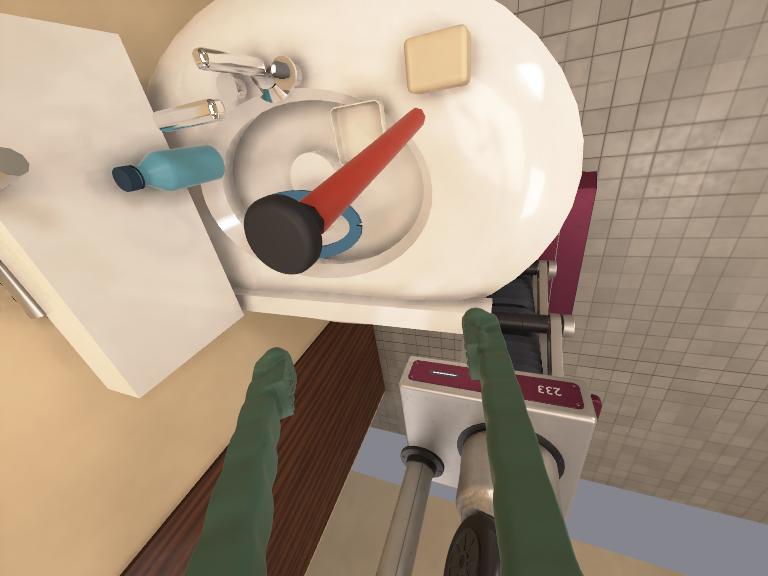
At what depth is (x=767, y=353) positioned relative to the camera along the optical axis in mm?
1239

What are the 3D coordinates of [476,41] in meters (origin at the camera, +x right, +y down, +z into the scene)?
(0.121, -0.323, 0.386)

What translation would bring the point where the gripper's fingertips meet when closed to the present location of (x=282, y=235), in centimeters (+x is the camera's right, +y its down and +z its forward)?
(-3.9, -5.6, -4.6)

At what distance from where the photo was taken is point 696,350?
1.330 meters

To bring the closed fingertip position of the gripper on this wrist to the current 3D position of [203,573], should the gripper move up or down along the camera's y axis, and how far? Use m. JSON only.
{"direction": "down", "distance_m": 0.022}

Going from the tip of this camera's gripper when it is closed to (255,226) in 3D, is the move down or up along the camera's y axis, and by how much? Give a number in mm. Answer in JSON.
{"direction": "up", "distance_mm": 60}

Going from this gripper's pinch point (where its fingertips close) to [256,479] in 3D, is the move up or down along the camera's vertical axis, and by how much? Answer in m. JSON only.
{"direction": "down", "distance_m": 0.018}

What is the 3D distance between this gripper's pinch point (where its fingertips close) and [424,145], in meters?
0.412

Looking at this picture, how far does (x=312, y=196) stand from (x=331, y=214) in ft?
0.041

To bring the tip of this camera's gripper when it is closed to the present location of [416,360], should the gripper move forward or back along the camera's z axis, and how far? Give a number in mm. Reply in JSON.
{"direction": "forward", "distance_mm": 384}

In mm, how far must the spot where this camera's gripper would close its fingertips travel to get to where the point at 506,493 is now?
113

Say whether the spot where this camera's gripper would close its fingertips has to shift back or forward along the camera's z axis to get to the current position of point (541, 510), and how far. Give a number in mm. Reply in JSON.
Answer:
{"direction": "back", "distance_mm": 114}

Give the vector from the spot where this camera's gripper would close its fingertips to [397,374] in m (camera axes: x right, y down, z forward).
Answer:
(0.100, 0.582, 1.929)

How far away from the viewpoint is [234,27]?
474 millimetres

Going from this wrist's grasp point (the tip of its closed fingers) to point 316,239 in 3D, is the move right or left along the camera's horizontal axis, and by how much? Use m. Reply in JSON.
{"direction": "left", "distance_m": 0.025}

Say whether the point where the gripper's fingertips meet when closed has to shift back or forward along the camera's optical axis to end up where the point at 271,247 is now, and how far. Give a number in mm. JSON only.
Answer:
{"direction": "back", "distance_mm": 40}

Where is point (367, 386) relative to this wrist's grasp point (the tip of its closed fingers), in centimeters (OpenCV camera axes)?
(-10.4, 60.5, 174.0)

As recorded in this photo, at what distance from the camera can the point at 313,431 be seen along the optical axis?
1.356m

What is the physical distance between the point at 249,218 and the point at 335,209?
0.144 ft

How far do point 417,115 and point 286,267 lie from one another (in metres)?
0.237
